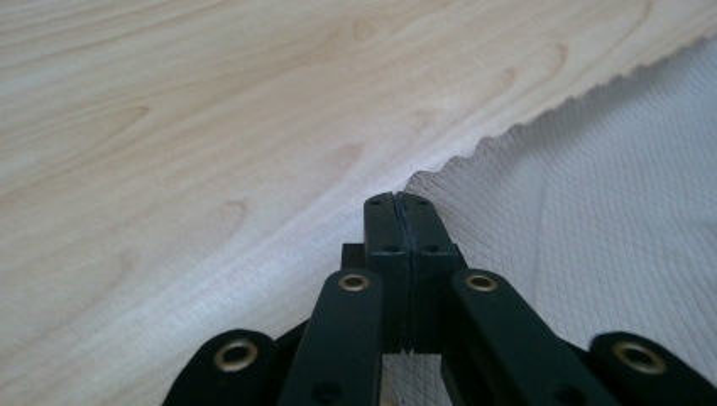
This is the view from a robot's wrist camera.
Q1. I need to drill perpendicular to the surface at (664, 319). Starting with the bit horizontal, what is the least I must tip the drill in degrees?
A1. 86°

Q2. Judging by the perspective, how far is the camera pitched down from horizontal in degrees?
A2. 64°

